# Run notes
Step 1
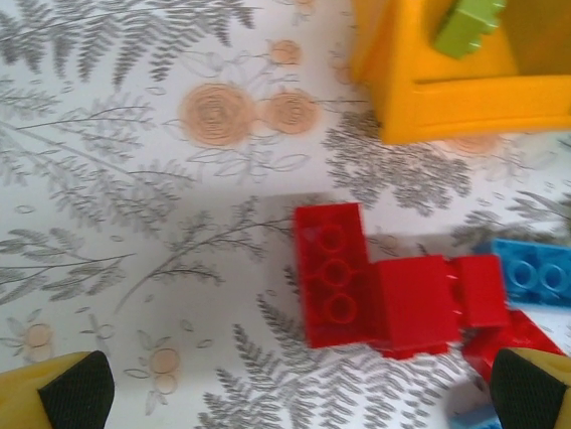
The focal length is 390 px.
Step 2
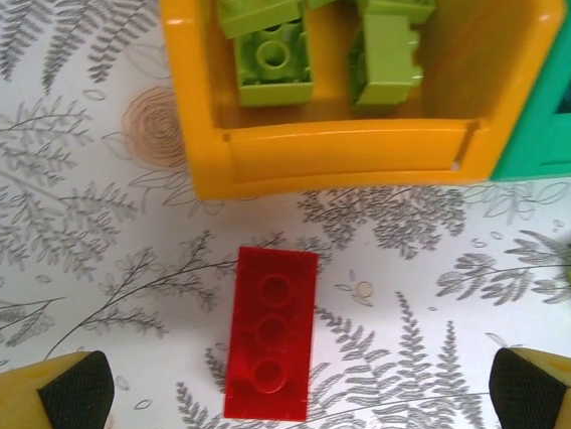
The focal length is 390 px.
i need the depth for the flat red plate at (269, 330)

151 millimeters

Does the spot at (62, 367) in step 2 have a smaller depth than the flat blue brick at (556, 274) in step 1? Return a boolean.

True

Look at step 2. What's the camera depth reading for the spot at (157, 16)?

191 millimeters

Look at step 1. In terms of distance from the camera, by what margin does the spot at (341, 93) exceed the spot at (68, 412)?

152 millimeters

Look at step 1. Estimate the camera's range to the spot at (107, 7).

231 millimeters

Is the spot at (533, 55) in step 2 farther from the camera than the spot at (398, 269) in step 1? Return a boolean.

False

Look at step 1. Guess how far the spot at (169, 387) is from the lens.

176 millimeters

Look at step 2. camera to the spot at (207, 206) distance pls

177 millimeters

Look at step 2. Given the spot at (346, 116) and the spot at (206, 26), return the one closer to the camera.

The spot at (206, 26)

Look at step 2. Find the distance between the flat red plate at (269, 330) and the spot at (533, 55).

133 millimeters

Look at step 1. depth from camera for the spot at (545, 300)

187 millimeters

